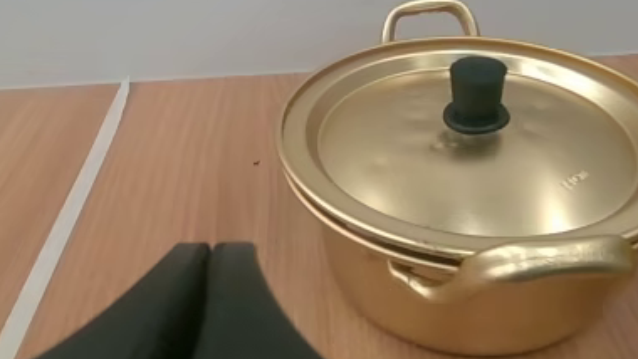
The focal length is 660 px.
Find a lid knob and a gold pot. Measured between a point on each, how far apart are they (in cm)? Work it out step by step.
Lid knob: pixel (475, 111), depth ~ 27.1 cm
Gold pot: pixel (487, 180), depth ~ 24.9 cm
Gap in the image plane ~ 2.7 cm
Depth gap = 27.1 - 24.9 = 2.2 cm
Distance = sqrt(gap in the image plane**2 + depth gap**2) = sqrt(2.7**2 + 2.2**2) = 3.5 cm
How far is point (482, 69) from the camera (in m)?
0.268
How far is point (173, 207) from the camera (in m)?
0.367
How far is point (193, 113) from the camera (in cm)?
45.8
